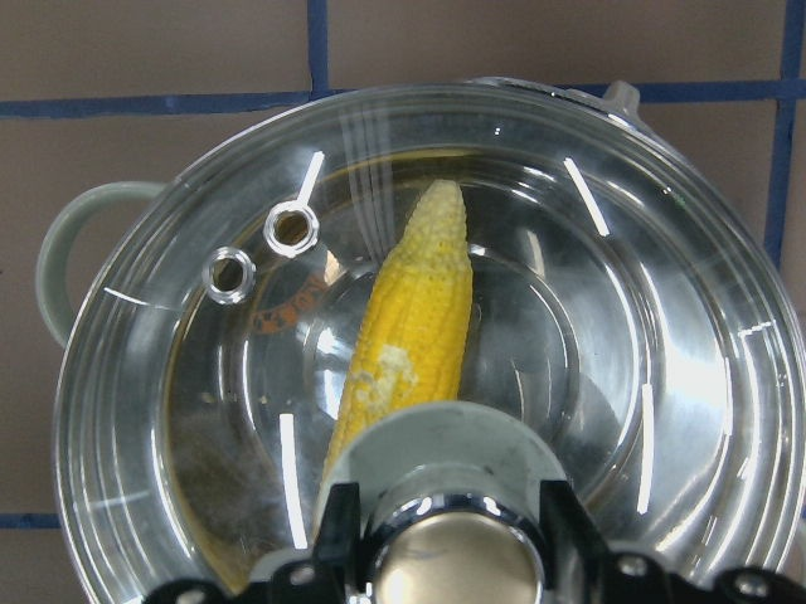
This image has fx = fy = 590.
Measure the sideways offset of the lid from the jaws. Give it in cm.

right: 8.7

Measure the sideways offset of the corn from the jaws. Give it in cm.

left: 1.0

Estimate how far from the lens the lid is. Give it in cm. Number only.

25.3

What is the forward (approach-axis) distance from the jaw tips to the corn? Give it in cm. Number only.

7.4

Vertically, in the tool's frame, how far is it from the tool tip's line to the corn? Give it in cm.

up: 3.1

